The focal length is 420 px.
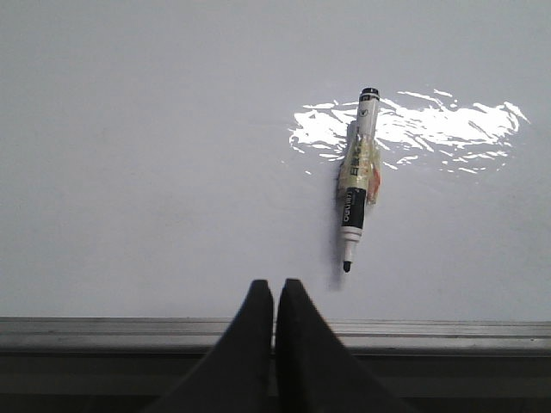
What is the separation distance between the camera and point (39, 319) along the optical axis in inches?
10.99

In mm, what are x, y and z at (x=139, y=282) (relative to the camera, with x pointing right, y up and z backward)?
(-93, -63, -289)

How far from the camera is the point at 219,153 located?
324 millimetres

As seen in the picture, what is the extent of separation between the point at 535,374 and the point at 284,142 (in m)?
0.242

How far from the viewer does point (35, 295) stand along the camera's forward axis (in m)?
0.284

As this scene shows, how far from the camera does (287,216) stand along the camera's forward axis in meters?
0.308

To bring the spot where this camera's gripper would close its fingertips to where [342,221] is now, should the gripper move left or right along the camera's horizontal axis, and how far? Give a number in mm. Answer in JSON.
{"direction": "right", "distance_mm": 48}

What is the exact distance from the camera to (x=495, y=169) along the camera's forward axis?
32.7cm

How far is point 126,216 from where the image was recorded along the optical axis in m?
0.305

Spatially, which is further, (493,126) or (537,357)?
(493,126)

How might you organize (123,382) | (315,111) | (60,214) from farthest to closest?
(315,111) → (60,214) → (123,382)

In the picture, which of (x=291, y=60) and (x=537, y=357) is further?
(x=291, y=60)

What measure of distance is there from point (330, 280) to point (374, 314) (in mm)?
36

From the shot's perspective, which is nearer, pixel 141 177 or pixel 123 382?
pixel 123 382

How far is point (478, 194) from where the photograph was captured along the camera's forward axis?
320mm

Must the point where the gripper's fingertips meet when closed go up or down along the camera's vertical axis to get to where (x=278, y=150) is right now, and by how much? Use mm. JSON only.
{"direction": "up", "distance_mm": 63}

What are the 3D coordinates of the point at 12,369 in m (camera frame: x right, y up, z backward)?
(-0.170, -0.116, -0.276)

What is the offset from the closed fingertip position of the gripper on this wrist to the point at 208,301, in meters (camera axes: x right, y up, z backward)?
(-0.045, -0.043, -0.170)

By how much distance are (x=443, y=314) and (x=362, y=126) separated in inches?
5.54

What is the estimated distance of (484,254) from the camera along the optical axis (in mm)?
303

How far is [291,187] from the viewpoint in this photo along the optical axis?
12.46 inches

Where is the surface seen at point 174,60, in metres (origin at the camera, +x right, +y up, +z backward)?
(-0.084, 0.106, -0.351)

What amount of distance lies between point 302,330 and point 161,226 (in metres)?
0.234

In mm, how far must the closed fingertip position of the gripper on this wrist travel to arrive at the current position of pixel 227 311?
178

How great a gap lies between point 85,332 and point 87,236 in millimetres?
64

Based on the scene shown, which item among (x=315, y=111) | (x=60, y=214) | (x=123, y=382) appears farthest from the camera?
(x=315, y=111)

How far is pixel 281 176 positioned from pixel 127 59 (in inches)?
6.34
